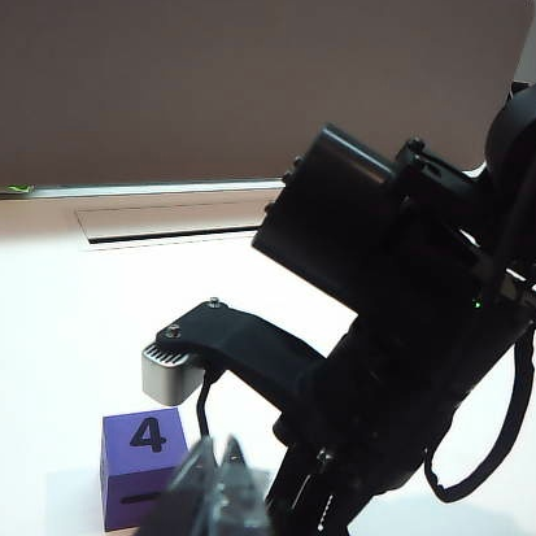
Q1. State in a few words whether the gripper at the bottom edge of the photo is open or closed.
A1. Nearly closed

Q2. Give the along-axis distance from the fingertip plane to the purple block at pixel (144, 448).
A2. 0.196 m

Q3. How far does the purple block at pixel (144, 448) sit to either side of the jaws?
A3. 0.076 m to the left

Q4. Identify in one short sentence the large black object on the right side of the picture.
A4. It is a robot arm.

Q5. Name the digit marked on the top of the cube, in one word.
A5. Four

